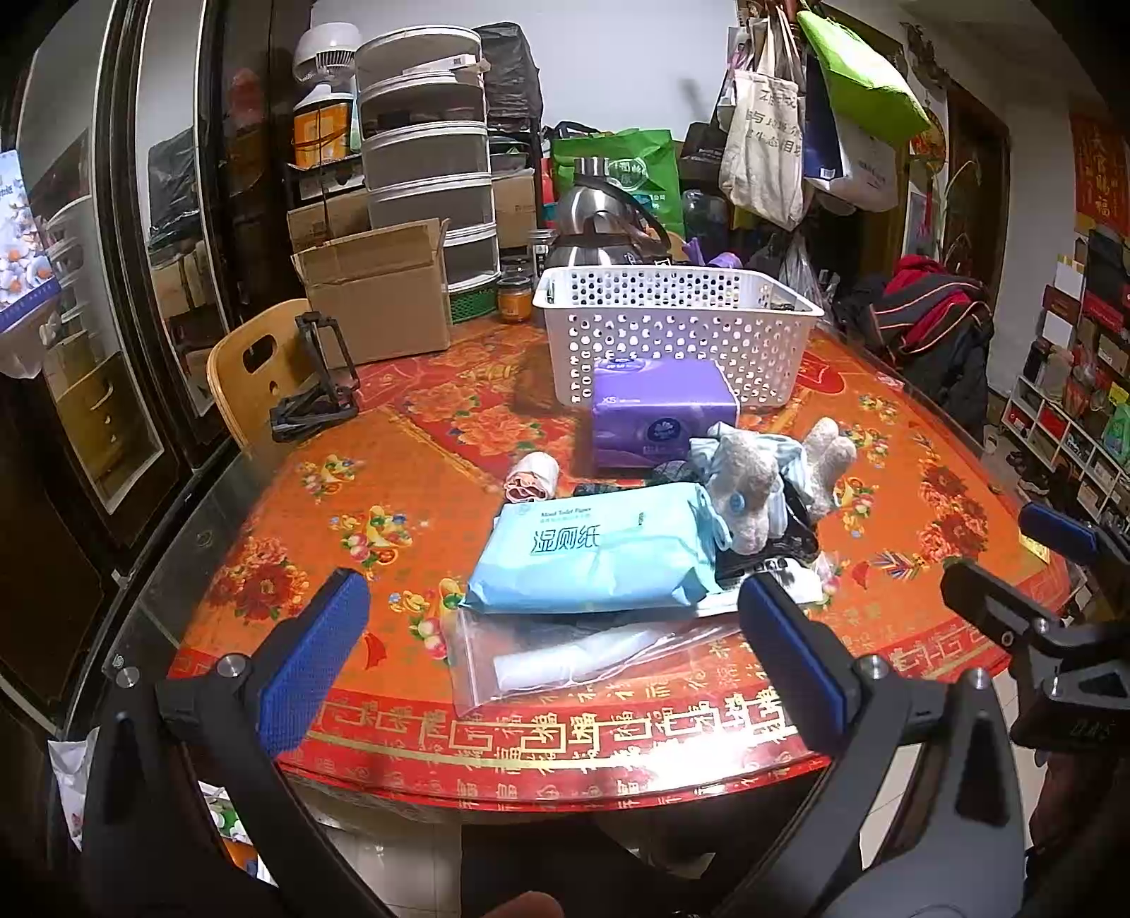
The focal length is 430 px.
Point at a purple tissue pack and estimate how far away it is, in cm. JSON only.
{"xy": [662, 414], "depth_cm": 33.4}
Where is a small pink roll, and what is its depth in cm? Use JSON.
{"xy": [532, 479], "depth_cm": 31.3}
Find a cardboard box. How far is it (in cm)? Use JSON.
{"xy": [380, 295], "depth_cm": 57.4}
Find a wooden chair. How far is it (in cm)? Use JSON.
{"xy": [247, 382], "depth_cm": 54.9}
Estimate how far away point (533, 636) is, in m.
0.232
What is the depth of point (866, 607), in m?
0.233
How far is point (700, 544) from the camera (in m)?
0.227
